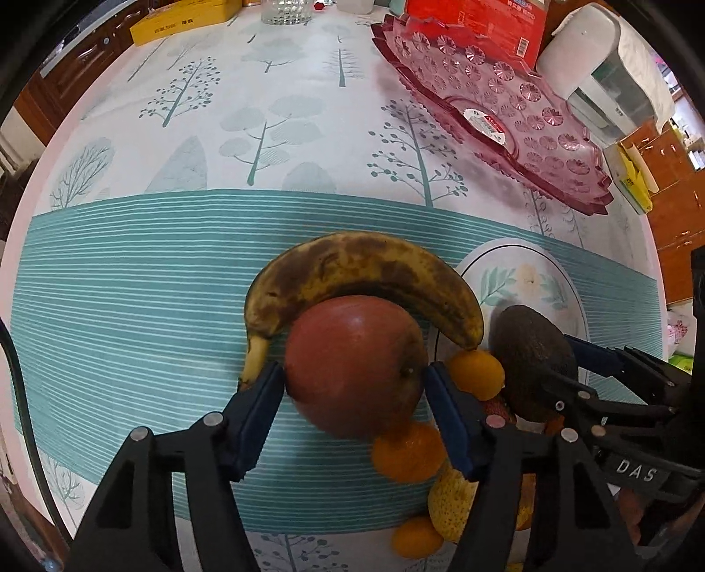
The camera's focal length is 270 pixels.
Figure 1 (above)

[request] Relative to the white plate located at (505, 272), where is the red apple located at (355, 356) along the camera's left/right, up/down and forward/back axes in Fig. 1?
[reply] 12.0 cm to the left, 4.2 cm down, 8.9 cm back.
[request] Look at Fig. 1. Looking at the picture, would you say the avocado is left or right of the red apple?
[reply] Right.
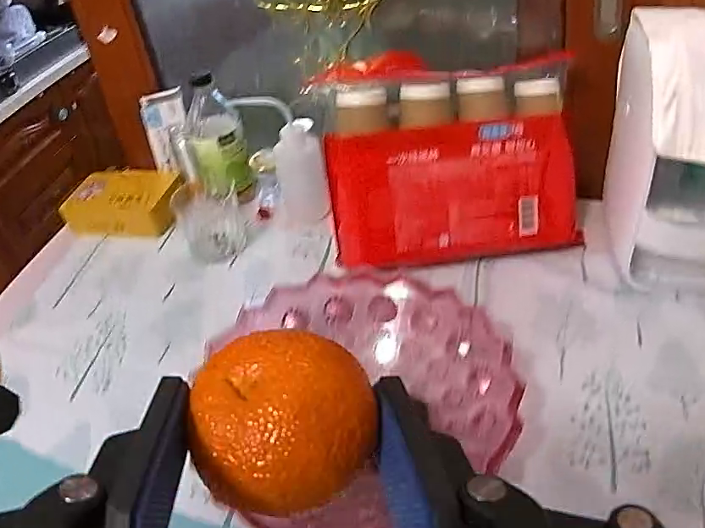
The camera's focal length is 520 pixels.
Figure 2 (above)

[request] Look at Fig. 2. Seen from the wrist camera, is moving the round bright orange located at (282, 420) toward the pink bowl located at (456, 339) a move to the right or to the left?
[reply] Right.
